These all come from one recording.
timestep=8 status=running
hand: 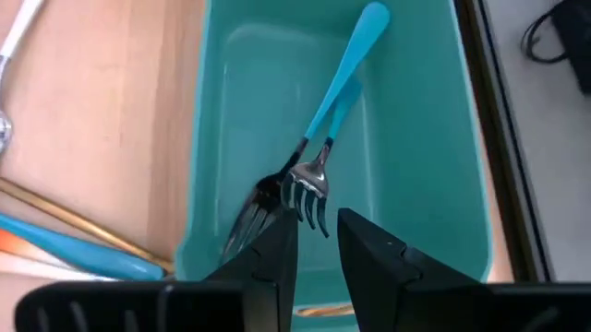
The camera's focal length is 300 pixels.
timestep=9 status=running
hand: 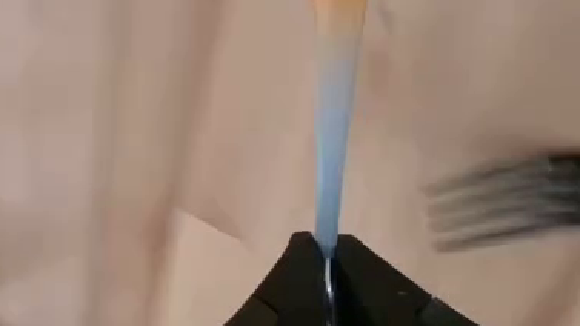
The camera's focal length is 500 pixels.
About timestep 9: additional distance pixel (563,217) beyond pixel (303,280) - 2.2 in
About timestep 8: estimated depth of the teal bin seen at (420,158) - 7.7 in
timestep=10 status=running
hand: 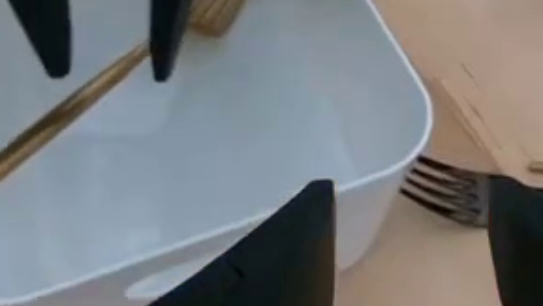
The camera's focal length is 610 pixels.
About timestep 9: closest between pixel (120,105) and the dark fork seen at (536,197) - The dark fork seen at (536,197)
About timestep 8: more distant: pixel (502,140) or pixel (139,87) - Pixel (502,140)
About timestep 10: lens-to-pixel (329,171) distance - 10.2 in
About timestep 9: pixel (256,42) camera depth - 6.5 in
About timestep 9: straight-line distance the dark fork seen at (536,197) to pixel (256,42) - 3.8 in
